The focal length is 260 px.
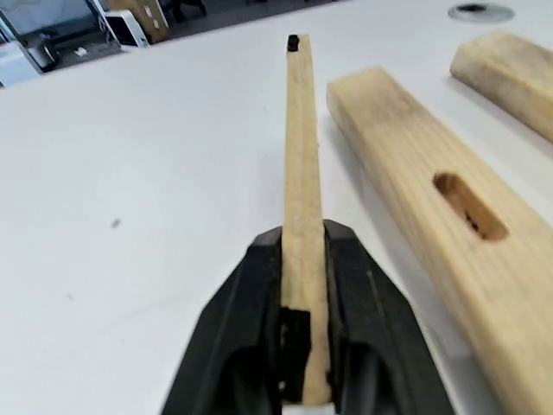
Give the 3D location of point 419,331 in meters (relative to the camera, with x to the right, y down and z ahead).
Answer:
(0.028, 0.024, 0.056)

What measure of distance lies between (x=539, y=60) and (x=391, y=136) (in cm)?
13.4

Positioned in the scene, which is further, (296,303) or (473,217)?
(473,217)

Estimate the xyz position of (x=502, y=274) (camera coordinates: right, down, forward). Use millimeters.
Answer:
(73, 19, 91)

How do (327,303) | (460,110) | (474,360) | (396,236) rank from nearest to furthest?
(327,303) → (474,360) → (396,236) → (460,110)

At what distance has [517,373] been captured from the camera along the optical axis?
0.07 meters

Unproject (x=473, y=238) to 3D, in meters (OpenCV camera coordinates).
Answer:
(0.070, 0.007, 0.101)

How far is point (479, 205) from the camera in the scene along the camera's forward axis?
113 millimetres

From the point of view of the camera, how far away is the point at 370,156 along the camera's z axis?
0.15 meters

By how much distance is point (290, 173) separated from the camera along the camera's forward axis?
0.307ft

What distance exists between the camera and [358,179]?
0.17 metres

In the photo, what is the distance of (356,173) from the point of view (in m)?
0.17

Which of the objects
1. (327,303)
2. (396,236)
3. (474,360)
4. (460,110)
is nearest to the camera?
(327,303)

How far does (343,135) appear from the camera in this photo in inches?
7.72

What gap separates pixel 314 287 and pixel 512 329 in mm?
65

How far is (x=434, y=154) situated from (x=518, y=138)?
0.285ft

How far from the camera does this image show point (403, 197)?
0.12 m

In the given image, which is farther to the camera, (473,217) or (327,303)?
(473,217)

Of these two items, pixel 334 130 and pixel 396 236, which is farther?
pixel 334 130

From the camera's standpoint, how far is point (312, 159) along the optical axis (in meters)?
0.10

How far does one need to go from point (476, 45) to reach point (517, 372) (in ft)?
0.76

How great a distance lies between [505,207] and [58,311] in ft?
0.73
